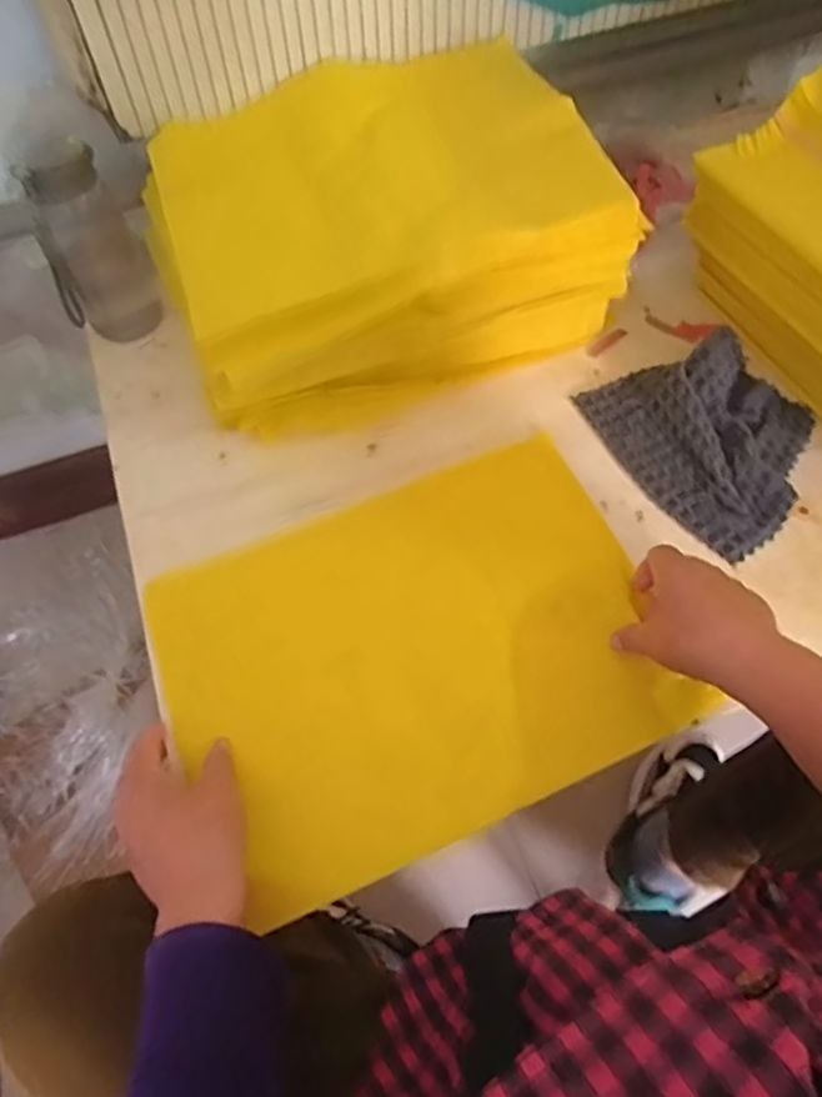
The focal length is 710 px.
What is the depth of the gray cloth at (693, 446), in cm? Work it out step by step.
Endpoints: (606, 383), (763, 547)
Actual size ≈ 18.6 cm
Apparent size = √((763 − 606)² + (547 − 383)²) = 227 px
Distance = focal length × actual size ÷ apparent size = 710 × 18.6 ÷ 227 = 58.2 cm
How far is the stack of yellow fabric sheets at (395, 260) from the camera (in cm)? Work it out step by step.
Endpoints: (173, 298), (605, 152)
Actual size ≈ 40.8 cm
Apparent size = √((605 − 173)² + (298 − 152)²) = 456 px
Distance = focal length × actual size ÷ apparent size = 710 × 40.8 ÷ 456 = 63.5 cm
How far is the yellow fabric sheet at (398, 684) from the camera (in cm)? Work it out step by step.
Endpoints: (175, 754), (627, 553)
Actual size ≈ 35.3 cm
Apparent size = √((627 − 175)² + (754 − 553)²) = 495 px
Distance = focal length × actual size ÷ apparent size = 710 × 35.3 ÷ 495 = 50.6 cm
